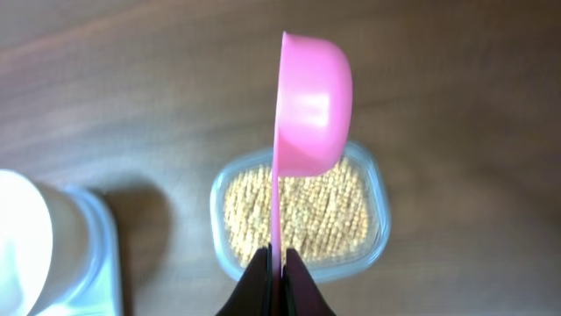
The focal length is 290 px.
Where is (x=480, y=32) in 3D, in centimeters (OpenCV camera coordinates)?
(23.1, -14.3, 32.0)

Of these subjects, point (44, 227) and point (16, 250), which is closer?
point (44, 227)

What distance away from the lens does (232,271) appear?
259 mm

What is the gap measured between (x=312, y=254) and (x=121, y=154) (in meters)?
0.294

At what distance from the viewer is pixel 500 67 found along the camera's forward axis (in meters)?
0.309

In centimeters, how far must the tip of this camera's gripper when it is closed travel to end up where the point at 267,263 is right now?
1.7

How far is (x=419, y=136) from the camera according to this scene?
0.314 meters

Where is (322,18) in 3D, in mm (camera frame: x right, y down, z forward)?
(57, -178, 363)

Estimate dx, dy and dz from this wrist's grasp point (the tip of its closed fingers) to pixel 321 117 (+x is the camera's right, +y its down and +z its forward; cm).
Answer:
(1.6, -5.0, 1.0)

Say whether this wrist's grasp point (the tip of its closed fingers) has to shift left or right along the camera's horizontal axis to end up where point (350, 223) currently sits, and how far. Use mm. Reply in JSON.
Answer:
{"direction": "right", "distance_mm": 71}

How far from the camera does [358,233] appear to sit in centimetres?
27.2

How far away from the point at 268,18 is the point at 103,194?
32.6cm

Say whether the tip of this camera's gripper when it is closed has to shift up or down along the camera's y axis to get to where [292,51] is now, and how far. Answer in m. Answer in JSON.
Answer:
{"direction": "up", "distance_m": 0.074}

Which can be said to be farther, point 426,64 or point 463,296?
point 426,64

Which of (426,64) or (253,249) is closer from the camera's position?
(253,249)

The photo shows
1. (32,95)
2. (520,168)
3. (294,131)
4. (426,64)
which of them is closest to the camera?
(294,131)

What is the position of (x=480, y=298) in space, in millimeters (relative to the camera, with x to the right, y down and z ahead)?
(199, 138, 276)

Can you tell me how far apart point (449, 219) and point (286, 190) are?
0.568ft

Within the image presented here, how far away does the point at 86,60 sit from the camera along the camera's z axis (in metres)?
0.433

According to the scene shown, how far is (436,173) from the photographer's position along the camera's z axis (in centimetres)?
30.4

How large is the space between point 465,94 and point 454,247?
0.545 ft

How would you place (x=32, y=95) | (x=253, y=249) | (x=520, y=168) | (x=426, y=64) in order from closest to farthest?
(x=253, y=249), (x=520, y=168), (x=426, y=64), (x=32, y=95)

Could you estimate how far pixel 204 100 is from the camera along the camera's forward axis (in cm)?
37.8

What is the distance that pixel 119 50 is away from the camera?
0.423m

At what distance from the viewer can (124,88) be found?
409 mm

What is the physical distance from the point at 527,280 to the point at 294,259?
31.4 centimetres
